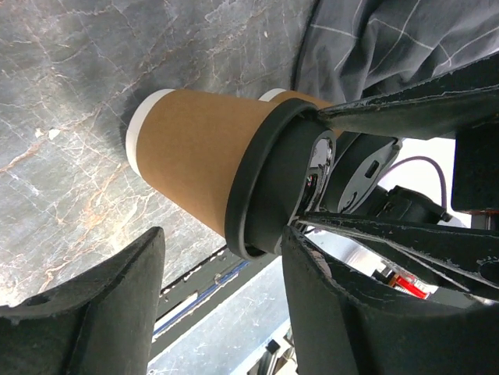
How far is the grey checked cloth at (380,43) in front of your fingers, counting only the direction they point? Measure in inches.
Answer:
9 inches
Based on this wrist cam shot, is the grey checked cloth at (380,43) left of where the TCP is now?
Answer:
Nope
